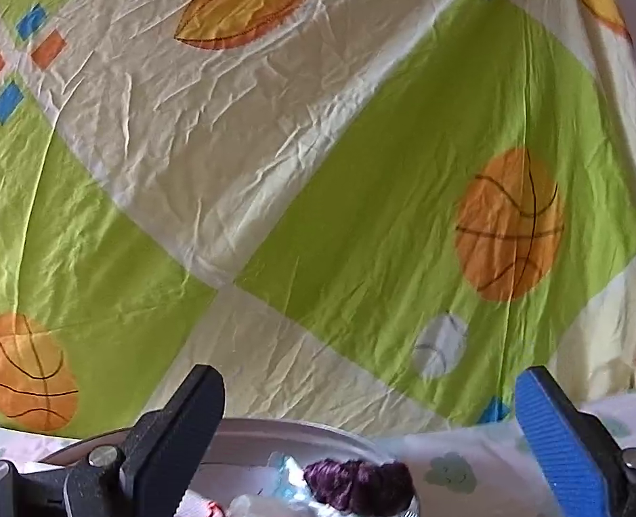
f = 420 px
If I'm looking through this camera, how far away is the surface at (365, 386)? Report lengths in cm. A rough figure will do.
41 centimetres.
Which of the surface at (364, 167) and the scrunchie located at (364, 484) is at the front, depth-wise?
The scrunchie located at (364, 484).
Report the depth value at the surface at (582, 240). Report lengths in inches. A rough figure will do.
16 inches.
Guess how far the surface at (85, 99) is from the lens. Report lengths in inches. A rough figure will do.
14 inches.
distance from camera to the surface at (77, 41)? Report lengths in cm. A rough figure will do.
35 centimetres.
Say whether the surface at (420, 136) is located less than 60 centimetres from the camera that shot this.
Yep.
